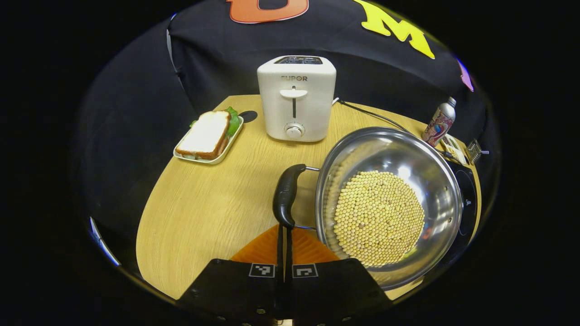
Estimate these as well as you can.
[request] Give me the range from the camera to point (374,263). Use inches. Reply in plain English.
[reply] Seen from the camera, point (374,263) lies at a depth of 5 in.
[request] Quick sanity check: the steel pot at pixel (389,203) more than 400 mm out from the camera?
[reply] No
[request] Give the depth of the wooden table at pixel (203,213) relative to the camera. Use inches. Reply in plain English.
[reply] The camera is separated from the wooden table at pixel (203,213) by 7 in.
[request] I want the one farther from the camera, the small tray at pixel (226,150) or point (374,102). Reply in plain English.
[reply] Between the small tray at pixel (226,150) and point (374,102), the object deeper in the scene is point (374,102).
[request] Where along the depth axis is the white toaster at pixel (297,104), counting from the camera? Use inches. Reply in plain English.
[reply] The white toaster at pixel (297,104) sits 8 in from the camera.
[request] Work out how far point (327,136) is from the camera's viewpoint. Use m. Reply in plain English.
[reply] The estimated depth of point (327,136) from the camera is 0.28 m.
